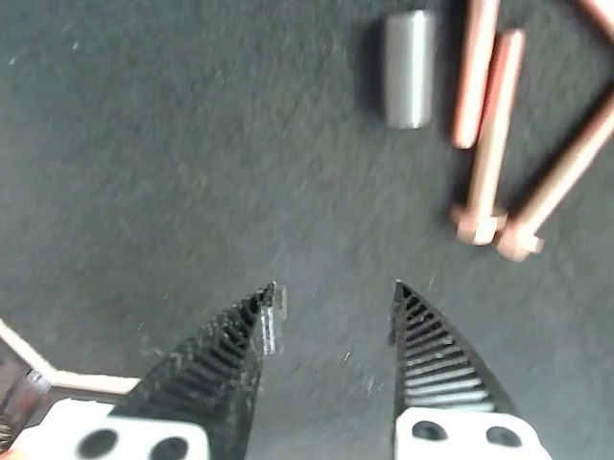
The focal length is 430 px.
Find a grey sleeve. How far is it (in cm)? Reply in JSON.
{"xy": [408, 68], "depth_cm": 14.4}
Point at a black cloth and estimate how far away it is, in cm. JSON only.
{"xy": [145, 145], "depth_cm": 17.7}
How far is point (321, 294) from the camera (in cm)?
20.9
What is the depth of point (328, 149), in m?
0.17
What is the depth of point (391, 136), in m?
0.17
